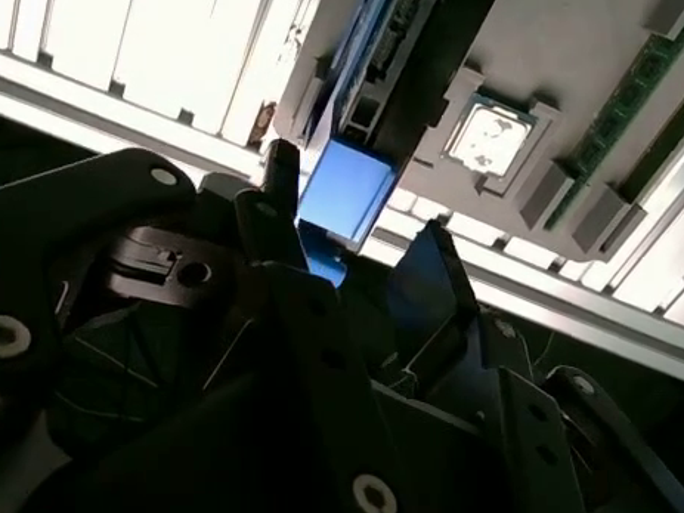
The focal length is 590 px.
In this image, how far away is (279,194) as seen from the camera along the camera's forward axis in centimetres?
13.1

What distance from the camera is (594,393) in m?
0.122

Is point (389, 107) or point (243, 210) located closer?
point (243, 210)

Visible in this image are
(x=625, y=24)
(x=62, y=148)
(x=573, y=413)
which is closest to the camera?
(x=573, y=413)

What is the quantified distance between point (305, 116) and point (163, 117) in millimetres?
87

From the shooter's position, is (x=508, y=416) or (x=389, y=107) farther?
(x=389, y=107)

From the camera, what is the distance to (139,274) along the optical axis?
4.03 inches

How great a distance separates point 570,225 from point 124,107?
0.855 feet

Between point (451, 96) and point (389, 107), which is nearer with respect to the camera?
point (389, 107)

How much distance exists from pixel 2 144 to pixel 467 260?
1149 millimetres

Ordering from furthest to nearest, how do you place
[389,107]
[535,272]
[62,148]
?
[62,148], [535,272], [389,107]

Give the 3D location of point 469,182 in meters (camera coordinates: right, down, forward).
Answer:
(0.070, -0.041, 0.330)

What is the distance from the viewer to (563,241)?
0.351 meters

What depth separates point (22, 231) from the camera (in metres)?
0.078

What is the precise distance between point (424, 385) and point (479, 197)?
0.219m

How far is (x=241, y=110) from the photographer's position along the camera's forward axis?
31.7 cm

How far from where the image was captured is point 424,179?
329 mm

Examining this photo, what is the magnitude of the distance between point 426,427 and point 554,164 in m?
0.263

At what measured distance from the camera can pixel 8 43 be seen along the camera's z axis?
29.7cm

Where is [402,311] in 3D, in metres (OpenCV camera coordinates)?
(0.015, 0.013, 0.143)

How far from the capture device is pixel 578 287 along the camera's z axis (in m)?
0.376

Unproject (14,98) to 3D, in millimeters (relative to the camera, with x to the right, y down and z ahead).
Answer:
(-181, -87, 310)

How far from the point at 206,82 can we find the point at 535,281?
0.762ft
